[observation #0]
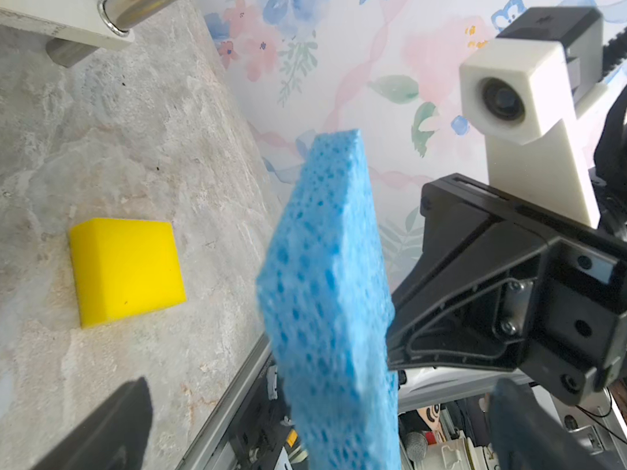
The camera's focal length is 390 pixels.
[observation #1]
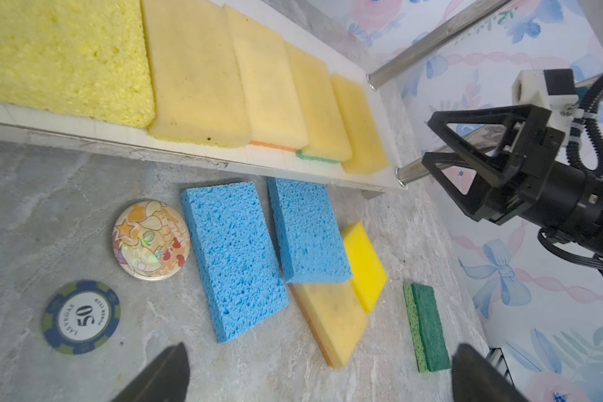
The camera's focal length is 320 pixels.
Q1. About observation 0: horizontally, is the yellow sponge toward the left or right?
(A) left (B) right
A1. A

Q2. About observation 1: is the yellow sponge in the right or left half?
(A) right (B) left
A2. B

